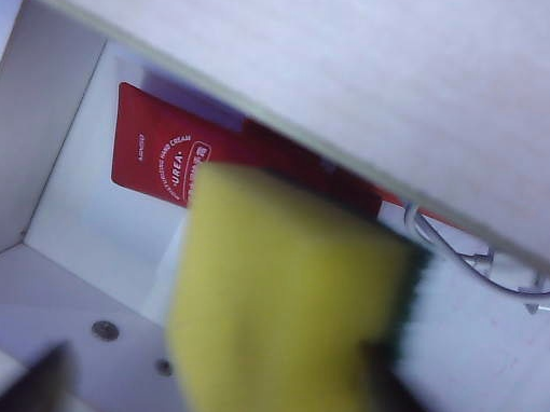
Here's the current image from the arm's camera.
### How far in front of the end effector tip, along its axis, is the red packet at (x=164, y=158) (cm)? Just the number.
11.6

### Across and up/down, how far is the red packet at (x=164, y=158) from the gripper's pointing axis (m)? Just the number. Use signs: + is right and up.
[-0.035, -0.029]

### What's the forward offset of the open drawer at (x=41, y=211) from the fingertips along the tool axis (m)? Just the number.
0.132

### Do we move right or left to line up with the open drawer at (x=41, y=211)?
left

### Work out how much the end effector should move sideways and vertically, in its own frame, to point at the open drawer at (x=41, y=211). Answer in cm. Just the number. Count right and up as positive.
[-10.5, -7.2]

